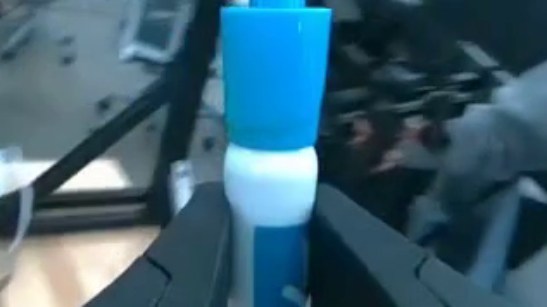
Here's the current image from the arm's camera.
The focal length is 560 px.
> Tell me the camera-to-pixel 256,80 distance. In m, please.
approx. 0.088 m
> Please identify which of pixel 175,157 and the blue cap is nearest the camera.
the blue cap
